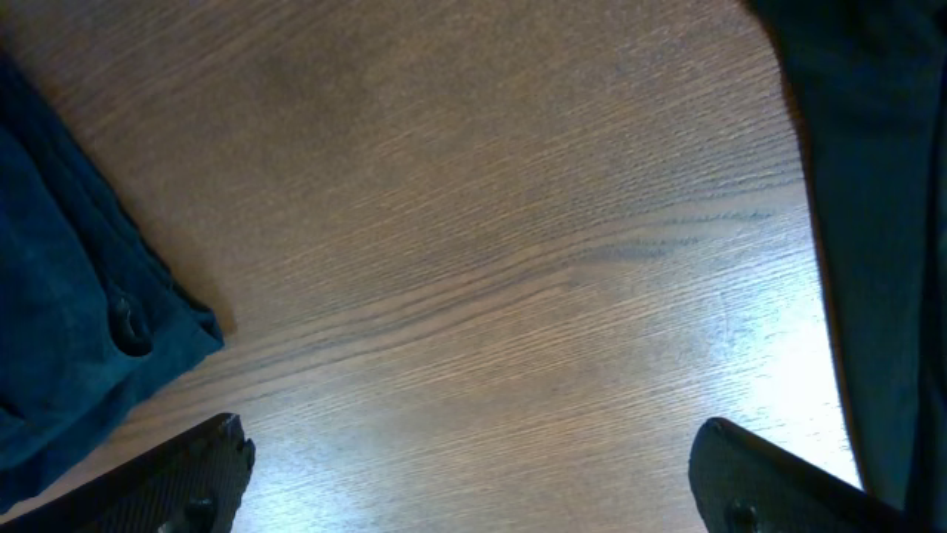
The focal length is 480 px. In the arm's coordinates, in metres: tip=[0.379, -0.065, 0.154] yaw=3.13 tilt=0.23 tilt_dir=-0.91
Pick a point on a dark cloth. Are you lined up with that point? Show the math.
Dark cloth: pixel (860, 46)
Spot straight below the gripper: (516, 255)
Error right in the picture ≈ 0.140 m
Error up in the picture ≈ 0.097 m
Picture right, in the arm's axes = (cos(yaw), sin(yaw)) = (cos(3.13), sin(3.13)) = (-1.000, 0.012)
Picture up, in the arm's axes = (-sin(yaw), cos(yaw)) = (-0.012, -1.000)
Move = error right · picture right + error up · picture up = 0.140 · (-1.000, 0.012) + 0.097 · (-0.012, -1.000) = (-0.141, -0.095) m
Target = tip + move = (0.379, -0.065) + (-0.141, -0.095) = (0.238, -0.160) m
Distance to move = √((-0.141)² + (-0.095)²) = 0.170 m
Lined up (within 0.02 m)? 0.170 ≥ 0.02, so no
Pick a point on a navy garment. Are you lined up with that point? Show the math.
Navy garment: pixel (107, 332)
Spot straight below the gripper: (516, 255)
Error right in the picture ≈ -0.241 m
Error up in the picture ≈ -0.052 m
Picture right, in the arm's axes = (cos(yaw), sin(yaw)) = (cos(3.13), sin(3.13)) = (-1.000, 0.012)
Picture up, in the arm's axes = (-sin(yaw), cos(yaw)) = (-0.012, -1.000)
Move = error right · picture right + error up · picture up = -0.241 · (-1.000, 0.012) + (-0.052) · (-0.012, -1.000) = (0.242, 0.049) m
Target = tip + move = (0.379, -0.065) + (0.242, 0.049) = (0.621, -0.016) m
Distance to move = √(0.242² + 0.049²) = 0.247 m
Lined up (within 0.02 m)? 0.247 ≥ 0.02, so no
